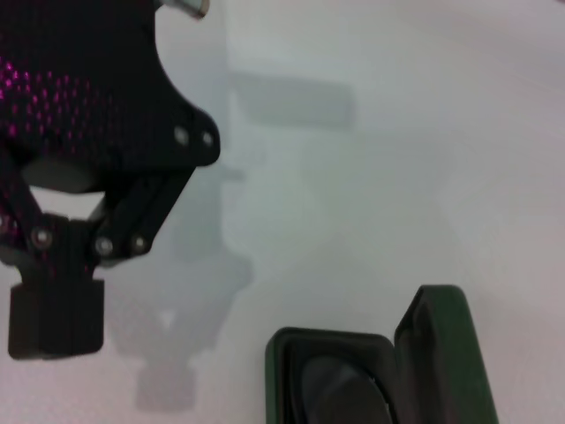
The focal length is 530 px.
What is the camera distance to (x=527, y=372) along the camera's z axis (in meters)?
0.325

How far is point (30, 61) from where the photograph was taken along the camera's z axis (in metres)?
0.135

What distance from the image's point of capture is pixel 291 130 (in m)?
0.366

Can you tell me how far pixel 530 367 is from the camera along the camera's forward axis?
32.7 cm

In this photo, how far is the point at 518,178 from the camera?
0.419 m

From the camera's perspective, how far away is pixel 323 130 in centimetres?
37.6

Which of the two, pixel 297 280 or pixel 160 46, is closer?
pixel 297 280

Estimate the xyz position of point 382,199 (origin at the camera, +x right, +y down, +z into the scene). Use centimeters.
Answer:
(6.4, -1.0, 36.1)

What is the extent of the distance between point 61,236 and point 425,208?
0.276 metres

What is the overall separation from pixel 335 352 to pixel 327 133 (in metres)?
0.167

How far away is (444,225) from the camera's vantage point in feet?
1.206

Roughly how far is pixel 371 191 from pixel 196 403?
0.180 m

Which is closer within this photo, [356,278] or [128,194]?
[128,194]

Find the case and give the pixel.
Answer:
(441, 354)

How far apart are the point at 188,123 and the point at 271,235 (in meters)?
0.154

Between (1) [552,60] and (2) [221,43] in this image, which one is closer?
(2) [221,43]

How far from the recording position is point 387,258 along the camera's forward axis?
336 mm

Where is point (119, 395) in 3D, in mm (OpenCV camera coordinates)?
(-77, 83, 246)
